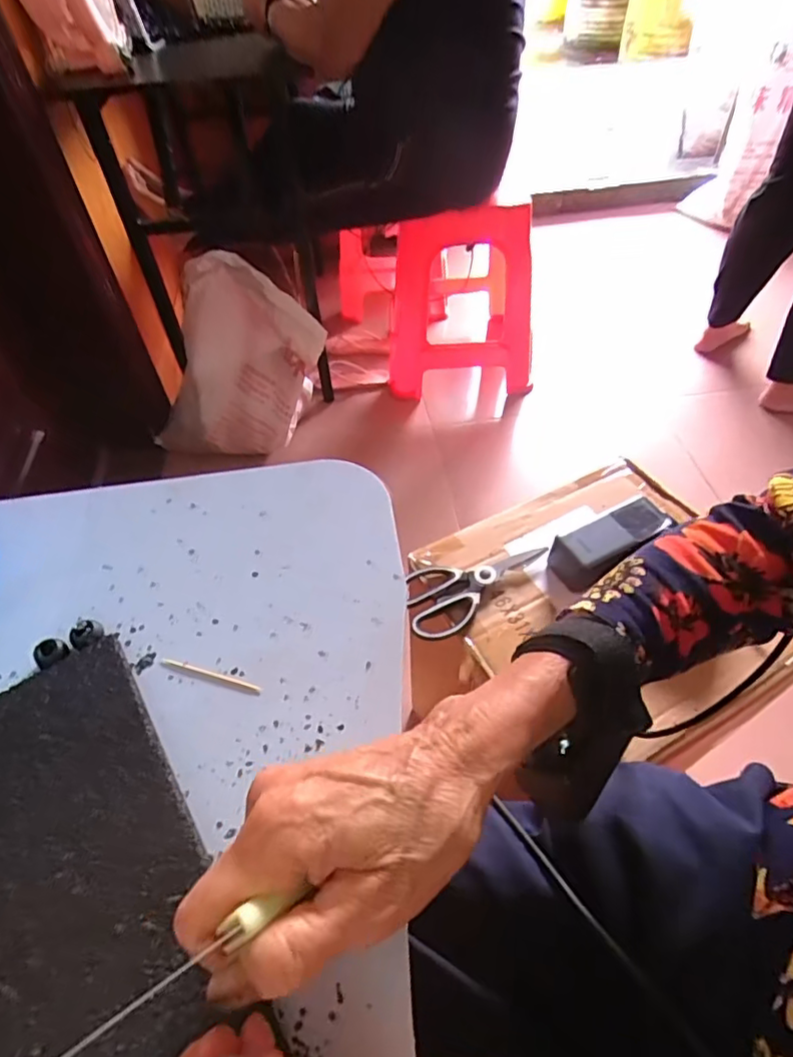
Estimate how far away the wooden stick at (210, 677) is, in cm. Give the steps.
Opposite edges: (161, 660), (261, 691)
Real size ≈ 5.8 cm
Size in pixels = sqrt((261 - 161)^2 + (691 - 660)^2) = 105 px
Focal length ≈ 570 px
Distance = focal length * real size / size in pixels = 570 * 5.8 / 105 = 31.5 cm
